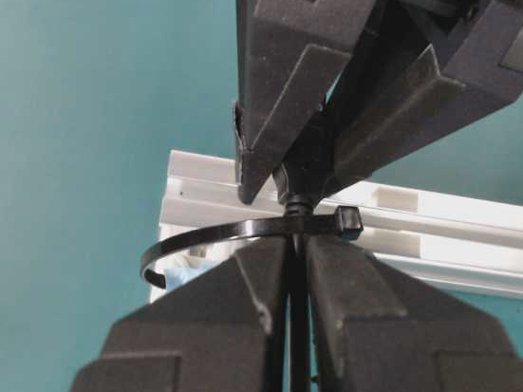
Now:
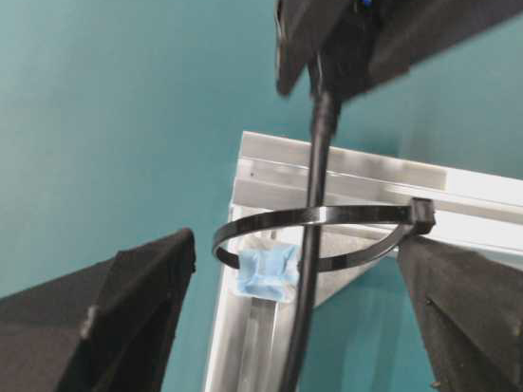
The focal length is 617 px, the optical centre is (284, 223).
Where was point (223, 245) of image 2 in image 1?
[151, 266]
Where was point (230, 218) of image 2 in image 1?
[158, 238]
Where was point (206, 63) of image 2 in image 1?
[140, 81]
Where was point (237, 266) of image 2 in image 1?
[163, 285]
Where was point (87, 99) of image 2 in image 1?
[18, 118]
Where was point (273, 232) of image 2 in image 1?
[202, 249]
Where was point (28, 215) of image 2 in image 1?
out of view
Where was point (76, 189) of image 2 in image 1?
[6, 210]
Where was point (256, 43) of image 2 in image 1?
[191, 61]
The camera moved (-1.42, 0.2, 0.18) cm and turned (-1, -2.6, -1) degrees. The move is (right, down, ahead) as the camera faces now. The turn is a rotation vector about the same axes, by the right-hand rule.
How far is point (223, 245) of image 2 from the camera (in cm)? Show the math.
Match in image 1: (151, 266)
Lens distortion: small
Corrected for the turn = (151, 266) rotated by (1, 2.6, 1) degrees = (180, 253)
Disparity in x = 180 − 223 = -43 px
Pixels from centre = 180 − 284 = -104 px
Depth = (focal length × move right − pixels from centre × move ahead) ÷ disparity = (617 × (-1.42) − (-104) × 0.18) ÷ (-43) = (-876.14 − (-18.72)) ÷ (-43) = -857.42 ÷ (-43) = 19.9 cm
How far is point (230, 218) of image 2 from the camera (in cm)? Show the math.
Match in image 1: (158, 238)
Lens distortion: small
Corrected for the turn = (158, 238) rotated by (1, 2.6, 1) degrees = (187, 225)
Disparity in x = 187 − 230 = -43 px
Pixels from centre = 187 − 284 = -97 px
Depth = (focal length × move right − pixels from centre × move ahead) ÷ disparity = (617 × (-1.42) − (-97) × 0.18) ÷ (-43) = (-876.14 − (-17.46)) ÷ (-43) = -858.68 ÷ (-43) = 20.0 cm
